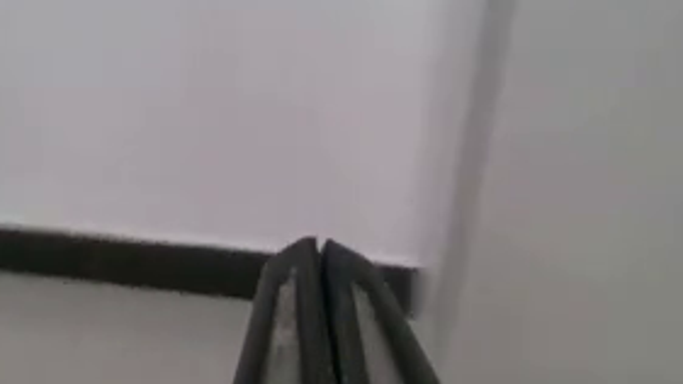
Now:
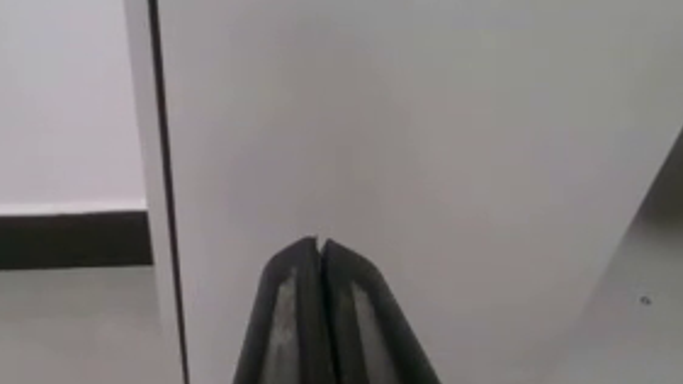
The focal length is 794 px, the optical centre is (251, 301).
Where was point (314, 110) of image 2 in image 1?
[595, 141]
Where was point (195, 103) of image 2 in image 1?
[513, 127]
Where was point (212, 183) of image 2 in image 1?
[509, 190]
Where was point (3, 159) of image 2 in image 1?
[293, 206]
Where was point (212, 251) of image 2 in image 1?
[495, 247]
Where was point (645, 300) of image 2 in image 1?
out of view
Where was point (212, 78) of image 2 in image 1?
[529, 110]
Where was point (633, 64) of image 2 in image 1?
out of view
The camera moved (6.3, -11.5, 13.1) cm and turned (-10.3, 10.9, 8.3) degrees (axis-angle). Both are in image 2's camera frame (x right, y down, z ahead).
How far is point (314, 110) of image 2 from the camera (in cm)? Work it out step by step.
Match in image 1: (595, 141)
Lens distortion: small
Without the rotation = (595, 141) rotated by (10.3, -10.9, -8.3) degrees = (406, -38)
Shift in y = -38 - 110 = -148 px
Pixels from centre = -38 - 301 = -339 px
Depth = (focal length * move down - pixels from centre * move ahead) / shift = (794 * (-11.5) - (-339) * 13.1) / (-148) = (-9131 - (-4440.9)) / (-148) = -4690.1 / (-148) = 31.7 cm
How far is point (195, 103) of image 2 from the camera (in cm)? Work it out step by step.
Match in image 1: (513, 127)
Lens distortion: small
Without the rotation = (513, 127) rotated by (10.3, -10.9, -8.3) degrees = (326, -46)
Shift in y = -46 - 103 = -149 px
Pixels from centre = -46 - 301 = -347 px
Depth = (focal length * move down - pixels from centre * move ahead) / shift = (794 * (-11.5) - (-347) * 13.1) / (-149) = (-9131 - (-4545.7)) / (-149) = -4585.3 / (-149) = 30.8 cm
